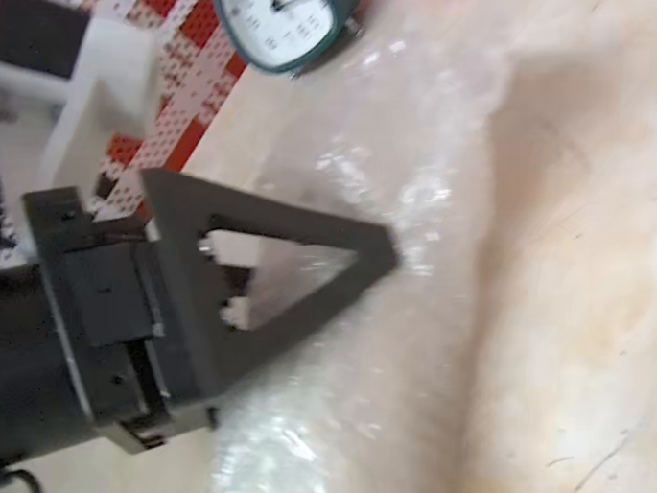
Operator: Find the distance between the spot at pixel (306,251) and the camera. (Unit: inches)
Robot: 10.1 in, roughly.
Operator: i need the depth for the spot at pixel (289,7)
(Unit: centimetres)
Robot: The camera is 48.8 cm from the spot at pixel (289,7).
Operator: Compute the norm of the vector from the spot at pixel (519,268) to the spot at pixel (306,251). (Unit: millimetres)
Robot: They're about 90 mm apart.
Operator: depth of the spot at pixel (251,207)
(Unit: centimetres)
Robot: 24.3 cm.
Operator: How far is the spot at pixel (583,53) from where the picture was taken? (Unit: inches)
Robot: Roughly 12.5 in.
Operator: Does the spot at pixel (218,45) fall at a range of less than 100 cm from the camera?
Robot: yes
